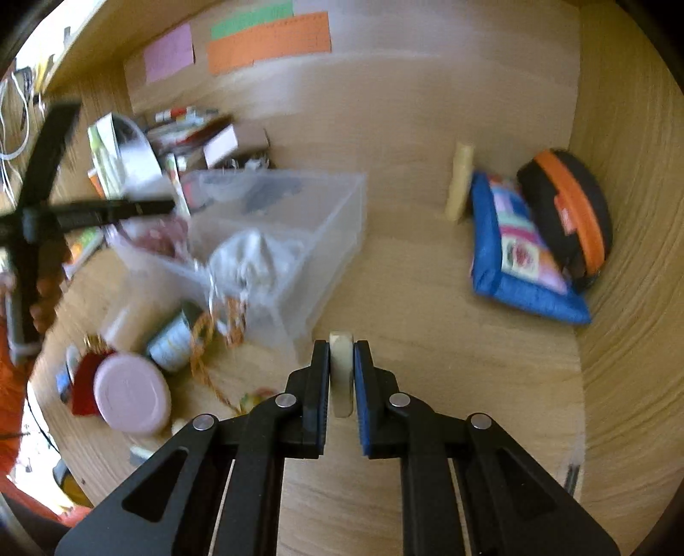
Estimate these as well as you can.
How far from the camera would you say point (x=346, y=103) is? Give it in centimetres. 28.7 cm
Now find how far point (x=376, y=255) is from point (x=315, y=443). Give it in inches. 9.0 in
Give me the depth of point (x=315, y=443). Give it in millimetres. 65 mm
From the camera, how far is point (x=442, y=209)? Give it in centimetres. 33.5 cm
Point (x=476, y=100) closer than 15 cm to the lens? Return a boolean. false
